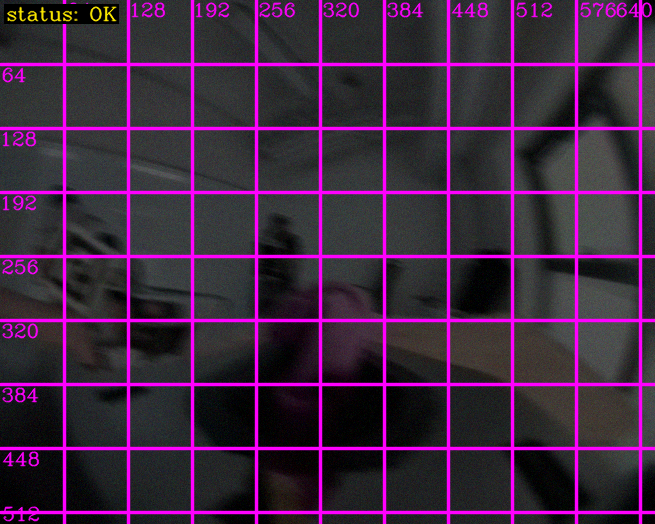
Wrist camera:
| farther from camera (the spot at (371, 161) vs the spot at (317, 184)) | the spot at (317, 184) |
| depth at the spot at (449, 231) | 2.08 m |
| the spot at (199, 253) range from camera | 2.04 m |
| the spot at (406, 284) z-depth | 2.35 m |
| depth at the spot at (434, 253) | 2.17 m |
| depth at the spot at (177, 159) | 1.63 m |
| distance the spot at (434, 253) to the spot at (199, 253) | 3.13 m |
